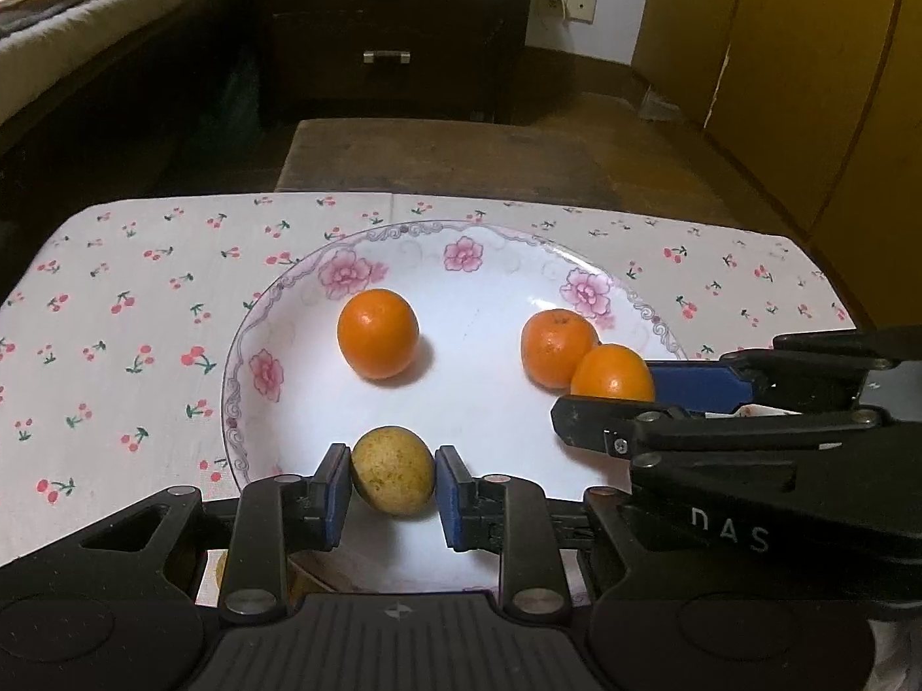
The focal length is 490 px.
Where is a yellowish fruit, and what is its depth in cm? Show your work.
Pixel: (393, 469)
Edge pixels: (391, 426), (395, 515)
Apparent span = sqrt((395 - 391)^2 + (515 - 426)^2) = 89 px
Real span ≈ 2.9 cm
Distance = focal length * real span / apparent span = 490 * 2.9 / 89 = 16.0 cm
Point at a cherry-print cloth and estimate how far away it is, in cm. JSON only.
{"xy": [84, 404], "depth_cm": 19.0}
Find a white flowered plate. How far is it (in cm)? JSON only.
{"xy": [473, 284], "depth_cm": 23.5}
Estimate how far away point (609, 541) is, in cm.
7.6
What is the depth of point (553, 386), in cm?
19.5
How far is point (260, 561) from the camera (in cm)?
7.0
